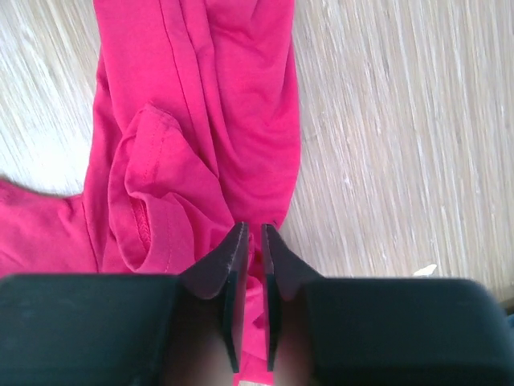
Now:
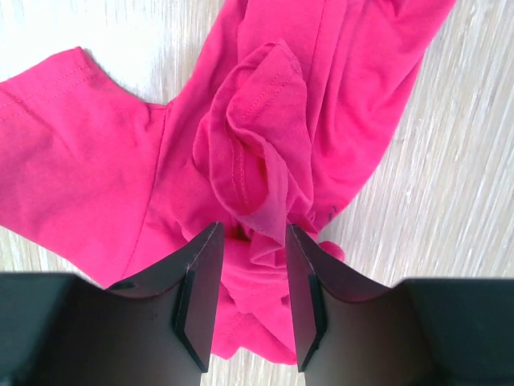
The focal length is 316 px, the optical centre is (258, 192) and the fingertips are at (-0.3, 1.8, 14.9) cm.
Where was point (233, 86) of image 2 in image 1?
[125, 157]
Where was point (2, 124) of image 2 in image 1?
out of view
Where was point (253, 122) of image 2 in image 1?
[155, 179]
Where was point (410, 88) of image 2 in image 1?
[295, 90]
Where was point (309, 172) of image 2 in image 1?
[222, 201]
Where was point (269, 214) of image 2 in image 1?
[157, 261]
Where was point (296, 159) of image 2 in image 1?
[204, 195]
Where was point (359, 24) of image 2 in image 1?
[219, 60]
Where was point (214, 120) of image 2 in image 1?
[114, 193]
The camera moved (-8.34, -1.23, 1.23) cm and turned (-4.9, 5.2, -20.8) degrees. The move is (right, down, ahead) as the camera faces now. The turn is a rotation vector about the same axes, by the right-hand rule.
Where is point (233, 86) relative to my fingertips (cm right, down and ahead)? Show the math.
Same point in image 1: (125, 157)
Lens distortion: small
Corrected for the turn = (125, 157) rotated by (4.9, -5.2, 20.8) degrees = (115, 74)
Disparity in x = 115 − 233 = -118 px
Pixels from centre = 115 − 258 = -143 px
Depth = (focal length × move right − pixels from centre × move ahead) / disparity = (316 × (-8.34) − (-143) × 1.23) / (-118) = (-2635.44 − (-175.89)) / (-118) = -2459.55 / (-118) = 20.8 cm
Right of the camera = (x − centre x) × depth / focal length = (233 − 258) × 20.8 / 316 = -1.6 cm
Down from the camera = (y − centre y) × depth / focal length = (86 − 192) × 20.8 / 316 = -7.0 cm
From the fingertips = (right, down, depth) − fingertips = (-1.6, -7.0, 20.8) − (-0.3, 1.8, 14.9) = (-1.3, -8.8, 5.9) cm
If I closed now, would that point be between the fingertips? no
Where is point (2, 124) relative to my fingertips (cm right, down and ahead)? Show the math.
Same point in image 1: out of view, so can't triangulate
Estimated depth ≈ 19.0 cm
Right of the camera ≈ -15.6 cm
Down from the camera ≈ -4.2 cm
From the fingertips = (right, down, depth) − fingertips = (-15.6, -4.2, 19.0) − (-0.3, 1.8, 14.9) = (-15.3, -6.0, 4.1) cm
If I closed now, would that point be between the fingertips? no
